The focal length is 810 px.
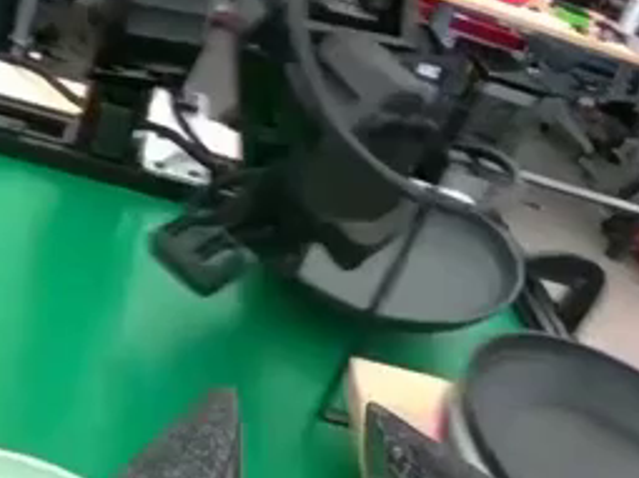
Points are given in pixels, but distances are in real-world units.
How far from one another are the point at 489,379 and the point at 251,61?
0.667 feet

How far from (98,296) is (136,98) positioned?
0.586 ft

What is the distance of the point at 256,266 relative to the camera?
580 millimetres

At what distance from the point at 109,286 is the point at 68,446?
0.14 metres

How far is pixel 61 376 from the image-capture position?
0.42m

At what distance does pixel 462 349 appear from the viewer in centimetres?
58.9

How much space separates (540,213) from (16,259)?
2923mm

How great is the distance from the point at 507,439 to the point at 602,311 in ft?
8.06

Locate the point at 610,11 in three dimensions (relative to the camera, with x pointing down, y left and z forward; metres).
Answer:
(-0.868, -1.091, 3.313)

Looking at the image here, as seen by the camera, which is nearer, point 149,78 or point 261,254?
point 261,254

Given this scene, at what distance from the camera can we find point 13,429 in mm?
374

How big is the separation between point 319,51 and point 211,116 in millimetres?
373

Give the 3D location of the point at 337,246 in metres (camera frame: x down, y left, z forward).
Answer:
(0.004, -0.008, 0.439)

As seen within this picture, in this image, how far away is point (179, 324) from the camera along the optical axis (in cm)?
49.1

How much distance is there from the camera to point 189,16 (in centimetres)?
56.9

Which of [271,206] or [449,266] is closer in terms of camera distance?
[271,206]

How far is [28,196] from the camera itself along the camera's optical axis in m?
0.54

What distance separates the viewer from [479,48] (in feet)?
10.24

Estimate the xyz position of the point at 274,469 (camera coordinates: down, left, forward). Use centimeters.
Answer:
(12.1, 2.5, 42.2)

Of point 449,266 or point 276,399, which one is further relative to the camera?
point 449,266

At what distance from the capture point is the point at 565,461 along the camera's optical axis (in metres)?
0.41
